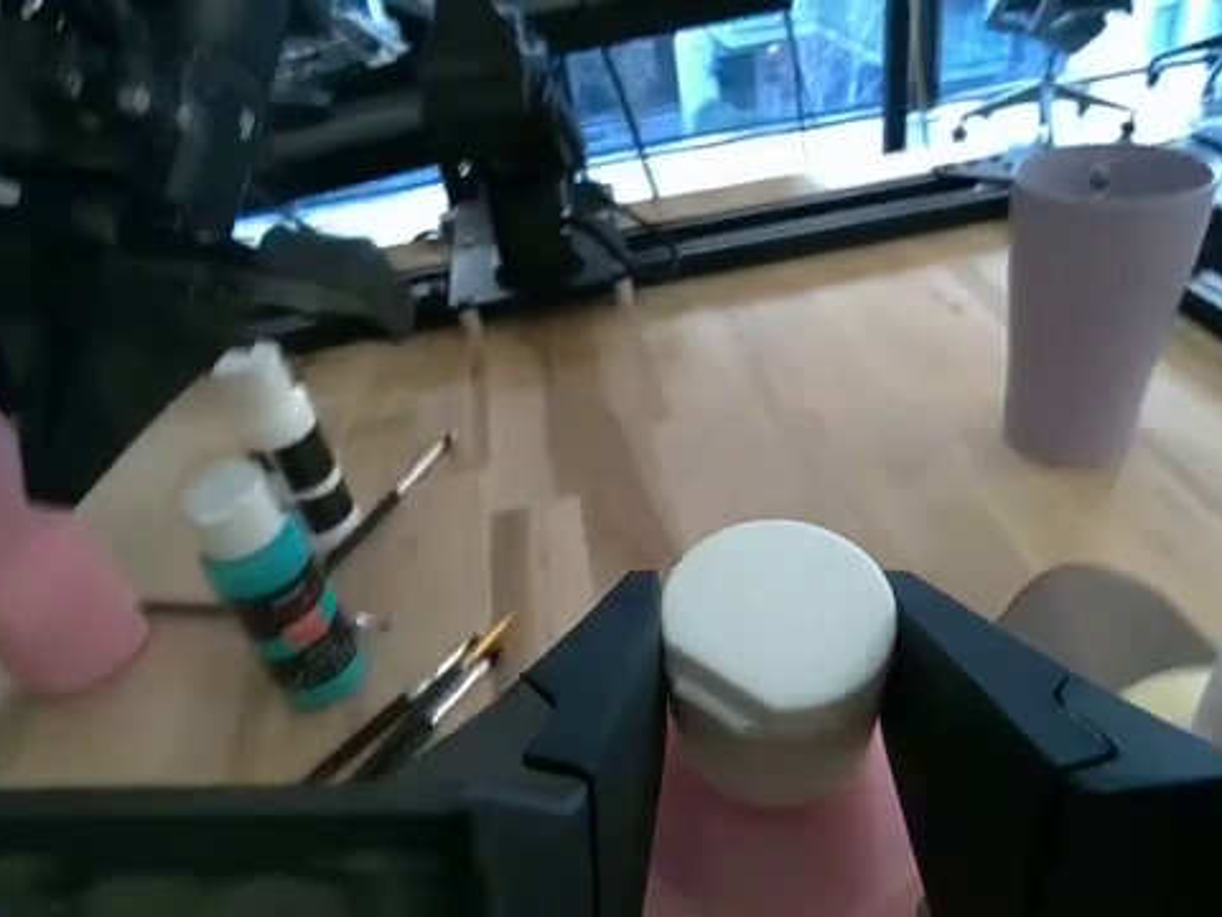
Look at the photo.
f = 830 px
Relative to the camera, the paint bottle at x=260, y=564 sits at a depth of 28.1 centimetres.
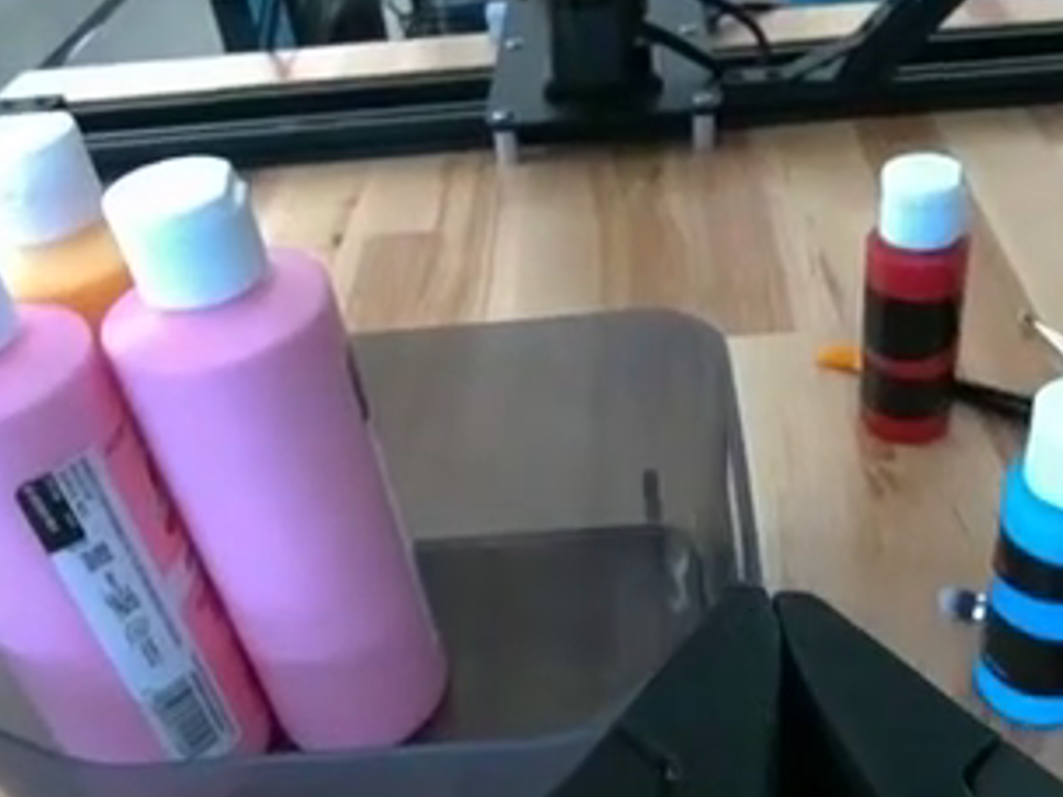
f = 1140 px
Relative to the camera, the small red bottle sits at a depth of 36.0 centimetres.
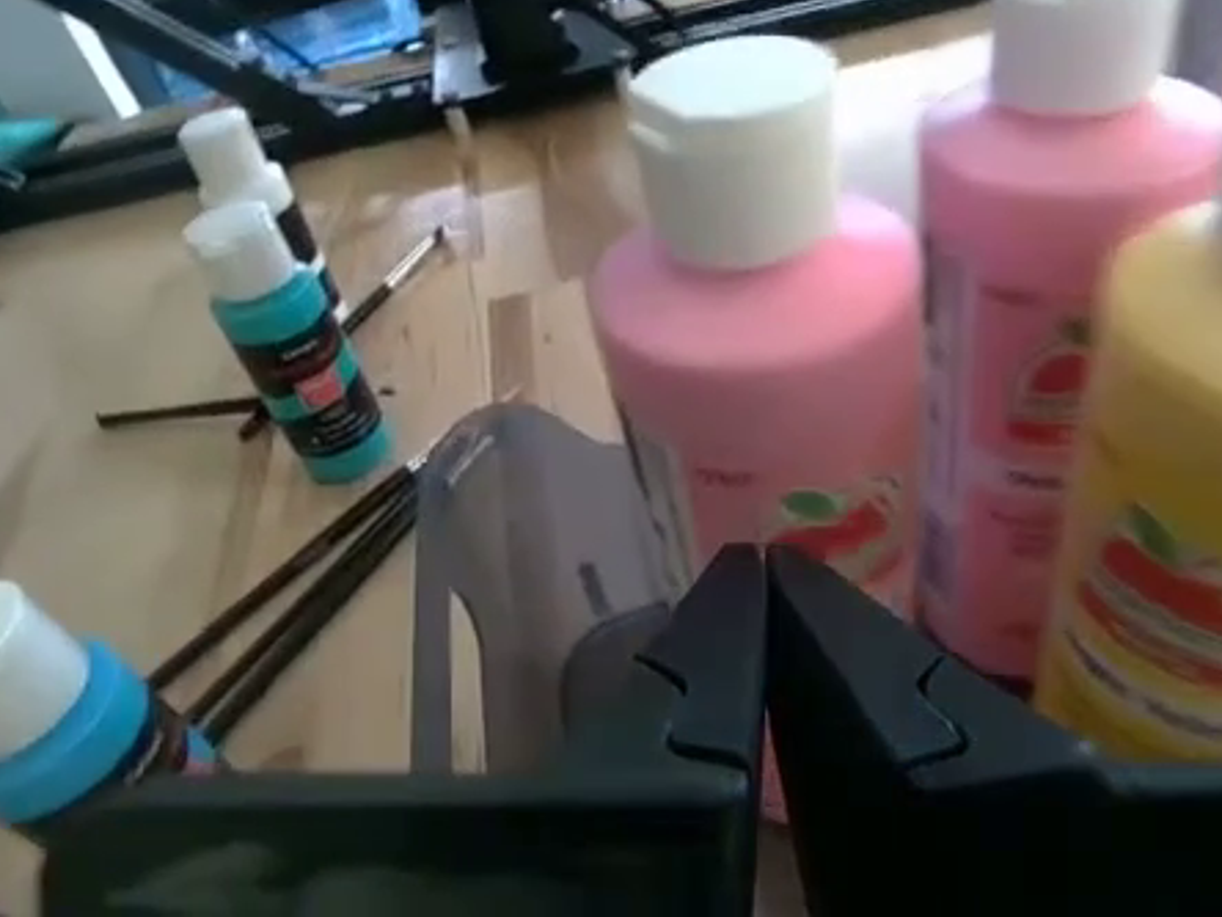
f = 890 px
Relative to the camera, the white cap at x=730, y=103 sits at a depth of 11.0 centimetres.
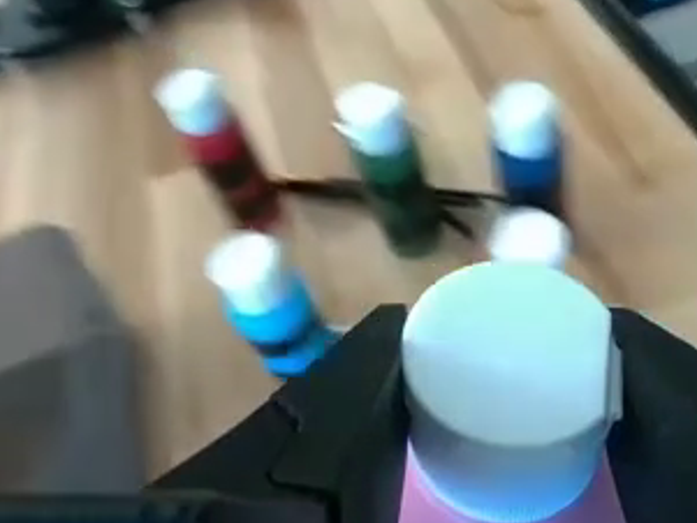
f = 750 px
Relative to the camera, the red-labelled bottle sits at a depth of 37.2 centimetres.
